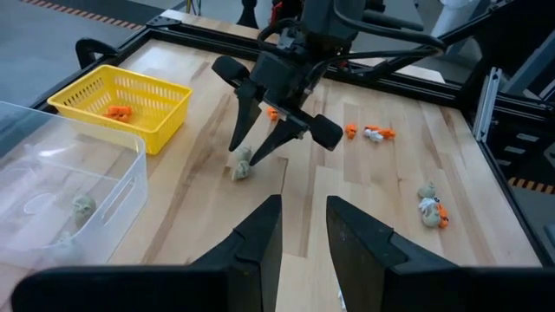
Looking at this photo, what's the depth of the trinket at [241, 165] in centimeters? Answer in JSON. -> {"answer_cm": 39.0}
Give an estimate of the distance between the spot at [415, 74] and the trinket at [241, 165]. (in centimeters) Answer in JSON. -> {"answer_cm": 55.7}
What's the spatial distance between the spot at [215, 256] and the spot at [55, 250] in centimeters? Answer in JSON. -> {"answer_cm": 23.9}
Please report the distance between the lens and the spot at [55, 250]. (in centimeters) Answer in JSON. -> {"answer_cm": 22.4}
How much distance separates the camera from the spot at [280, 278] in centimeters? Answer in JSON. -> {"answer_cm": 30.6}
please estimate depth for the spot at [215, 256]
(in centimeters) Answer in JSON. -> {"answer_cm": 6.2}
How far from the camera would you say the spot at [394, 221] is in centimeters? Answer in JSON. -> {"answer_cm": 38.5}
